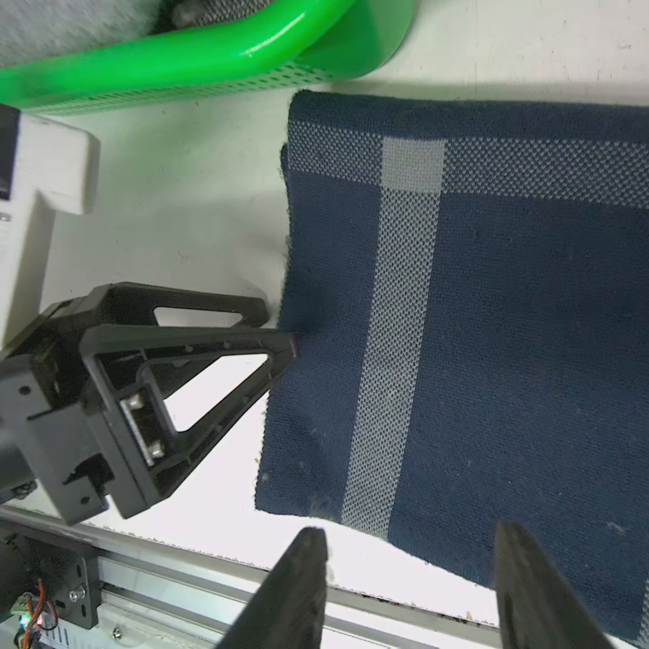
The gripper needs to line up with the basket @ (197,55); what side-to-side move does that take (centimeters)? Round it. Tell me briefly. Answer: I'd say 6 cm to the left.
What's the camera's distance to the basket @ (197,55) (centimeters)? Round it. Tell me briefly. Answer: 14 cm.
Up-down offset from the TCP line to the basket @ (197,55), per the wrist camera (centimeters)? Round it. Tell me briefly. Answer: Moving 10 cm up aligns it.
